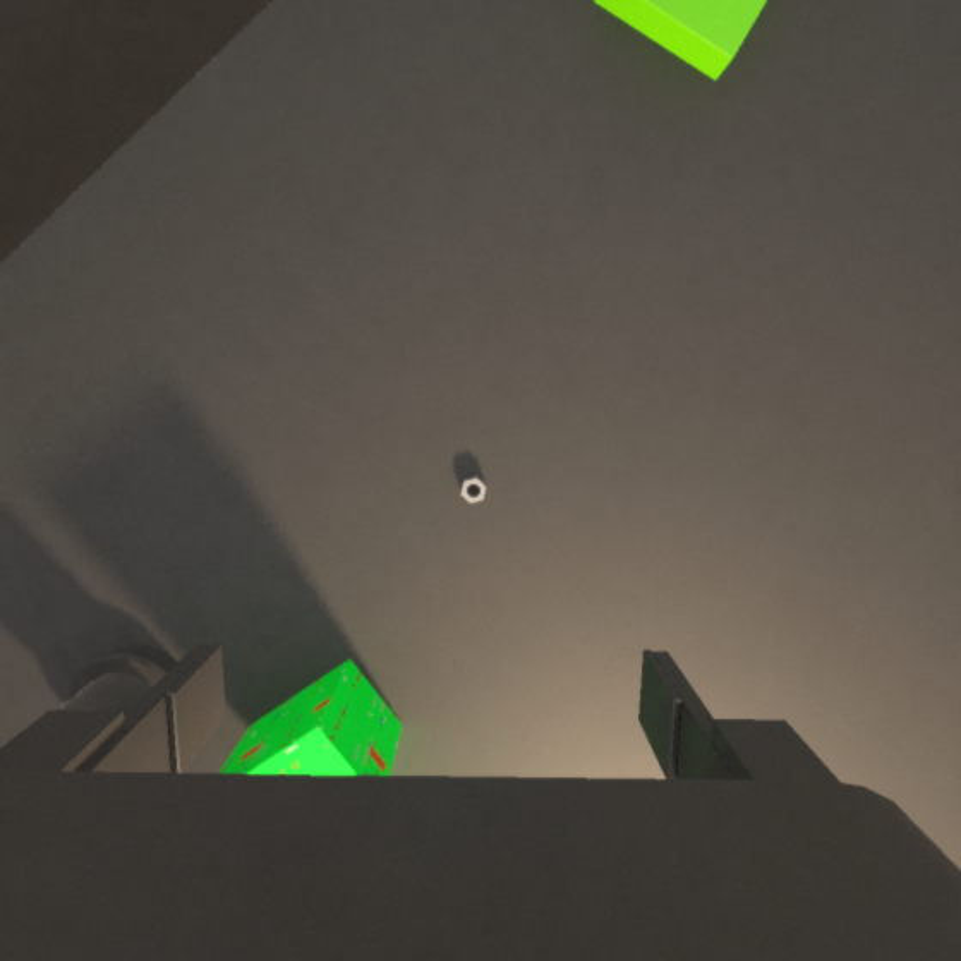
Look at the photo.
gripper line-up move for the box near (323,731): left 8.4 cm; down 14.0 cm
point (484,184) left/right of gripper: right
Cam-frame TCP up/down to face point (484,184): up
